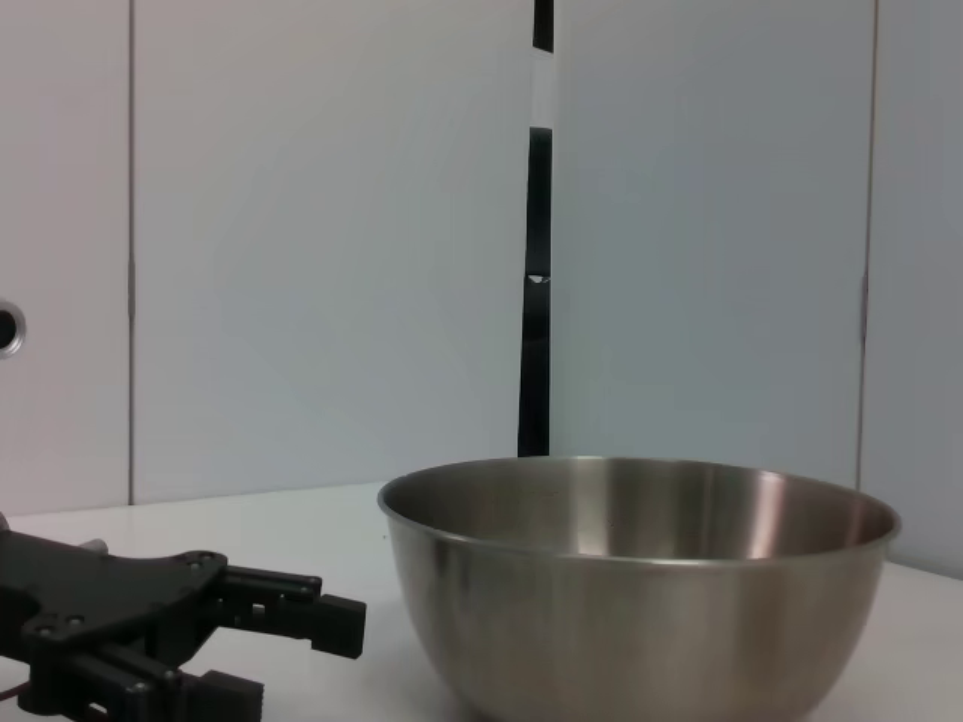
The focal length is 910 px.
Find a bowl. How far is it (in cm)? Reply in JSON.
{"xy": [583, 590], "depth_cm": 32.4}
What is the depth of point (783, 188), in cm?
72.3
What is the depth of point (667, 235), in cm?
82.7
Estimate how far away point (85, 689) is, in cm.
27.8
